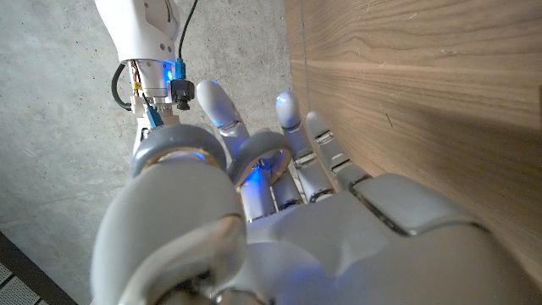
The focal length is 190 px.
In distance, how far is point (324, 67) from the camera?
0.43 m

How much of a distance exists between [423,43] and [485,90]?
70 millimetres

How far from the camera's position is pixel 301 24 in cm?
53.7

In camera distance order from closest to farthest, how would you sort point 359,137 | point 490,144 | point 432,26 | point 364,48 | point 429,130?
point 490,144
point 432,26
point 429,130
point 364,48
point 359,137

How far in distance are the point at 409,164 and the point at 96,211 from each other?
1278mm

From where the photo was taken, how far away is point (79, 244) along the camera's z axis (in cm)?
101.7

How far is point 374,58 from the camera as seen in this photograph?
0.26 meters

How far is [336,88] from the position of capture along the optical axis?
389mm

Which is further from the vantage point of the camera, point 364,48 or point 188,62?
point 188,62

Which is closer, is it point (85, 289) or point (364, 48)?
point (364, 48)

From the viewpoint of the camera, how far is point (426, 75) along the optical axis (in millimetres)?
187

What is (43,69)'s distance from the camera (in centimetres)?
69.3

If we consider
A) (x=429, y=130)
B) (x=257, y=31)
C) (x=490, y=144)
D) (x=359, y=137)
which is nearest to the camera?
(x=490, y=144)

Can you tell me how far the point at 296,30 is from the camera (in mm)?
587

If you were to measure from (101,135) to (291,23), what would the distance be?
87.0cm

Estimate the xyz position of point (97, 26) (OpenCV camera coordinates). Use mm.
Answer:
(-591, -420, 661)

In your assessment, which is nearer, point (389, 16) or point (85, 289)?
point (389, 16)

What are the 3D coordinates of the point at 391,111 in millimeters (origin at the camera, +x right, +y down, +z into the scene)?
(161, -54, 244)

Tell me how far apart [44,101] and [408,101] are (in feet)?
3.79

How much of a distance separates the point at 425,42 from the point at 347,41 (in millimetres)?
157

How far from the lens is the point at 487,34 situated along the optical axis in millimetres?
134

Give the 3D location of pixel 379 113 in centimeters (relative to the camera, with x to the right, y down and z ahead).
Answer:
(16.1, -5.7, 26.9)

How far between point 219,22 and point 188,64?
0.18m
